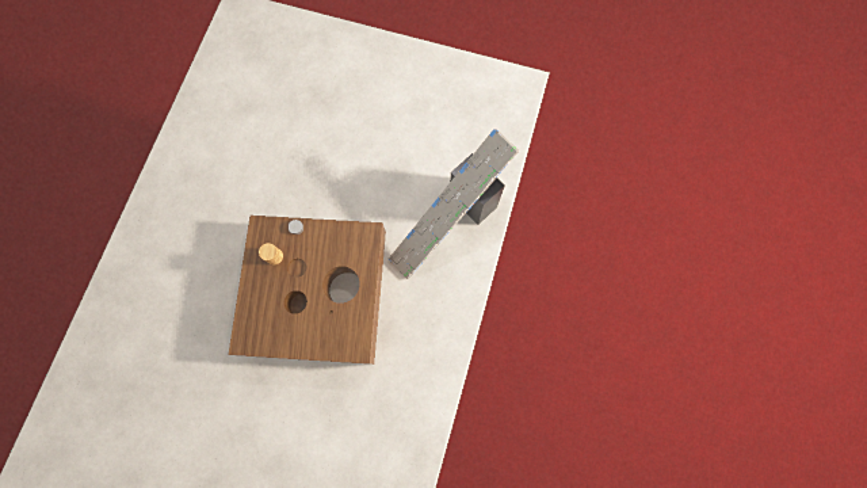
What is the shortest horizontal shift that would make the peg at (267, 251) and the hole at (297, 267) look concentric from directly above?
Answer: approx. 3.5 cm
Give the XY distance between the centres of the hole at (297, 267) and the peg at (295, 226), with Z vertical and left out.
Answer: approx. 5.5 cm
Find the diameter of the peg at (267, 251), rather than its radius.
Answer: approx. 2.2 cm
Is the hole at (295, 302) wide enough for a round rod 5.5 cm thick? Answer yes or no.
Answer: no
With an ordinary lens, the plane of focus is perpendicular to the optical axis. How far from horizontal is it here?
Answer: approx. 14°
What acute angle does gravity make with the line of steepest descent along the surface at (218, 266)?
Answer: approx. 90°
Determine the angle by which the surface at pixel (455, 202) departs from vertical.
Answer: approx. 53°
